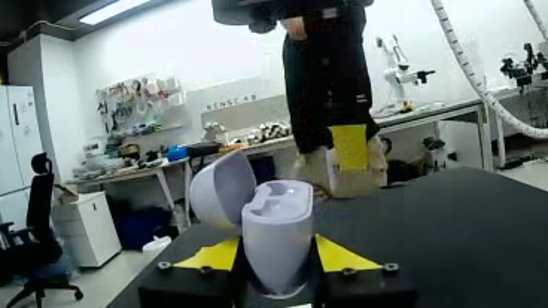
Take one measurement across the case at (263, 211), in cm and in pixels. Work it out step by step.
Actual span ≈ 4.9 cm
Opposite edges: (217, 161), (306, 258)
Span in the image = √((306 - 217)² + (258 - 161)²) = 132 px
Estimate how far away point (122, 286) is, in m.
1.821
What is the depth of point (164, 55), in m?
3.270
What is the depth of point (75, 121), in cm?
322.4
